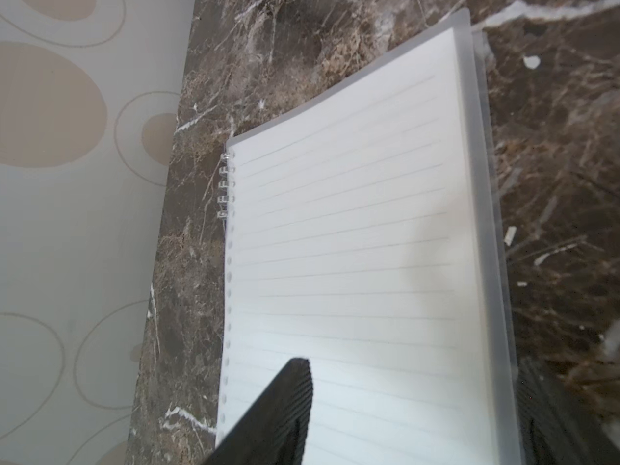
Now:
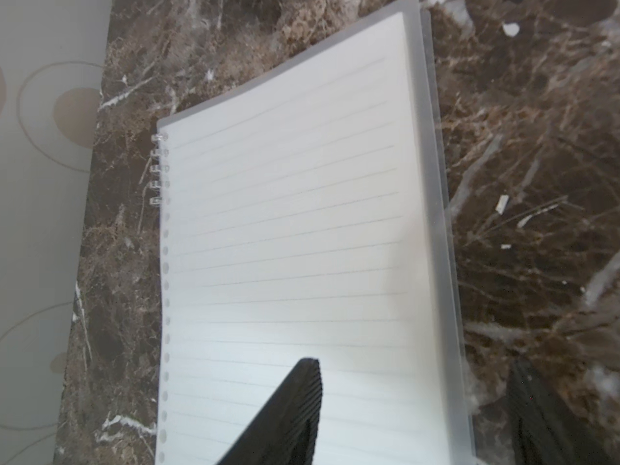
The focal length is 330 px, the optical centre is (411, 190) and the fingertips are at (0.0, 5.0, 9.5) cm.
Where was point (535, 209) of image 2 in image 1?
[553, 247]
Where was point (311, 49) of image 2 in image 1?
[354, 75]
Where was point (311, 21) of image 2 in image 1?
[347, 55]
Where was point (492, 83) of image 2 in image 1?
[512, 116]
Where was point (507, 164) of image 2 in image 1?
[525, 198]
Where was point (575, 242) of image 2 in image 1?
[594, 285]
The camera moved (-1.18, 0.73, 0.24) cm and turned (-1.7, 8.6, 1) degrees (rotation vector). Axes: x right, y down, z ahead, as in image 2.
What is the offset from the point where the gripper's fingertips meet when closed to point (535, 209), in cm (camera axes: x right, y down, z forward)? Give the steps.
In image 1: (553, 247)
Lens distortion: small
Corrected for the turn = (553, 247) rotated by (1.7, -8.6, -1) degrees = (498, 232)
Shift in x = 498 - 535 = -37 px
Pixels from centre = 498 - 411 = 87 px
Depth = (focal length · move right - pixels from centre · move ahead) / shift = (330 · (-1.18) - 87 · 0.24) / (-37) = (-389.4 - 20.88) / (-37) = -410.28 / (-37) = 11.1 cm
Right of the camera = (x - centre x) · depth / focal length = (535 - 411) · 11.1 / 330 = 4.2 cm
Down from the camera = (y - centre y) · depth / focal length = (209 - 190) · 11.1 / 330 = 0.6 cm
Offset = (right, down, depth) - fingertips = (4.2, 0.6, 11.1) - (0.0, 5.0, 9.5) = (4.2, -4.4, 1.6) cm
Between the fingers? no
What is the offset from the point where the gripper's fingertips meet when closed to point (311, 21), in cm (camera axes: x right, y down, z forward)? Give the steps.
In image 1: (347, 55)
Lens distortion: small
Corrected for the turn = (347, 55) rotated by (1.7, -8.6, -1) degrees = (290, 39)
Shift in x = 290 - 311 = -21 px
Pixels from centre = 290 - 411 = -121 px
Depth = (focal length · move right - pixels from centre · move ahead) / shift = (330 · (-1.18) - (-121) · 0.24) / (-21) = (-389.4 - (-29.04)) / (-21) = -360.36 / (-21) = 17.2 cm
Right of the camera ≈ -5.2 cm
Down from the camera ≈ -8.2 cm
Offset = (right, down, depth) - fingertips = (-5.2, -8.2, 17.2) - (0.0, 5.0, 9.5) = (-5.2, -13.2, 7.7) cm
Between the fingers? no
